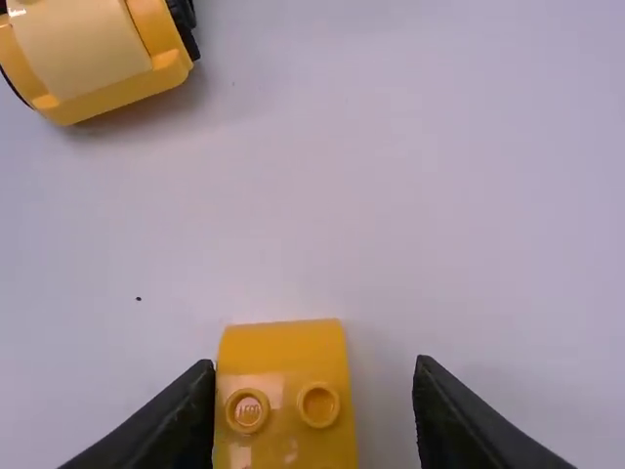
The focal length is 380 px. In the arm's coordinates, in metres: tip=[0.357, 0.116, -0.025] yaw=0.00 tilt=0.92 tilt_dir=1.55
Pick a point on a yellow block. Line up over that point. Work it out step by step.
Yellow block: pixel (283, 357)
Going straight down, the gripper lands at: (316, 379)
Error right in the picture ~ -0.008 m
Error up in the picture ~ 0.004 m
Picture right, in the arm's axes = (cos(yaw), sin(yaw)) = (cos(0.00), sin(0.00)) = (1.000, 0.000)
Picture up, in the arm's axes = (-sin(yaw), cos(yaw)) = (0.000, 1.000)
Move = error right * picture right + error up * picture up = -0.008 * (1.000, 0.000) + 0.004 * (0.000, 1.000) = (-0.008, 0.004) m
Target = tip + move = (0.357, 0.116) + (-0.008, 0.004) = (0.349, 0.120) m
Distance to move = sqrt((-0.008)**2 + 0.004**2) = 0.009 m
Lined up before moving (within 0.02 m)? 0.009 < 0.02, so yes
